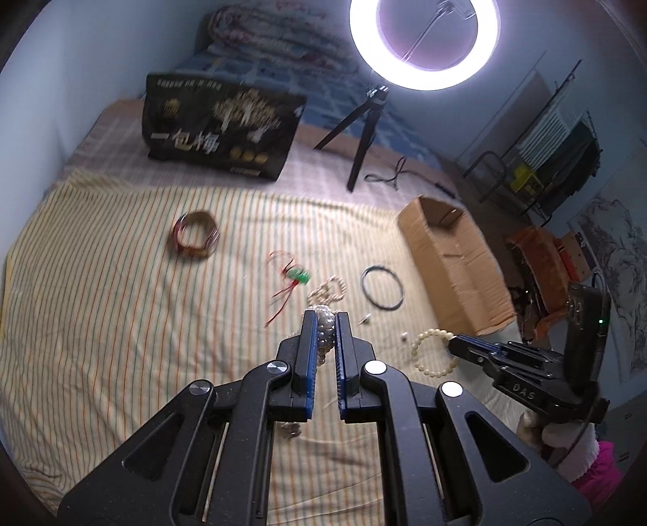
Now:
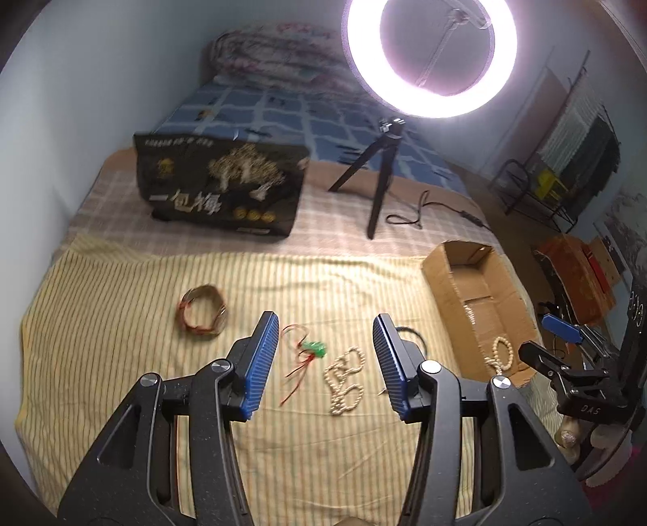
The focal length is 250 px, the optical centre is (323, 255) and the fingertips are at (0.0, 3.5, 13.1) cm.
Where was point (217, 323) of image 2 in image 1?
[208, 243]
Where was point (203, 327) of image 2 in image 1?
[195, 246]
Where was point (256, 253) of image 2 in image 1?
[247, 190]
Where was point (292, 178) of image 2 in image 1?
[288, 123]
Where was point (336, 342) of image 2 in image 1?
[318, 271]
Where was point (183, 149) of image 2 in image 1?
[192, 90]
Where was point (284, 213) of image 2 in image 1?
[277, 156]
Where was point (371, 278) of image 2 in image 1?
[350, 221]
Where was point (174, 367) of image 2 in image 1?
[162, 286]
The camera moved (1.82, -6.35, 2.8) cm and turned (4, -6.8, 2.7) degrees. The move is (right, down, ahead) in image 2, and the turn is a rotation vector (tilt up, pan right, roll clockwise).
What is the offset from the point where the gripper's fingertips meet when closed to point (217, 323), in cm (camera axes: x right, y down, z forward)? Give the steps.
Same point in image 1: (208, 243)
Lens distortion: too large to triangulate
Estimated depth: about 24.7 cm
Right of the camera: about -11.6 cm
Down from the camera: about 7.4 cm
From the fingertips = (right, down, depth) - fingertips = (-11.6, 7.4, 24.7) - (0.0, 3.5, 13.1) = (-11.6, 3.9, 11.6) cm
Between the fingers? no
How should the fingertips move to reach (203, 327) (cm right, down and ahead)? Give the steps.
Same point in image 1: (195, 246)
Lens distortion: too large to triangulate
Estimated depth: about 24.0 cm
Right of the camera: about -13.1 cm
Down from the camera: about 7.8 cm
From the fingertips = (right, down, depth) - fingertips = (-13.1, 7.8, 24.0) - (0.0, 3.5, 13.1) = (-13.1, 4.3, 10.9) cm
Between the fingers? no
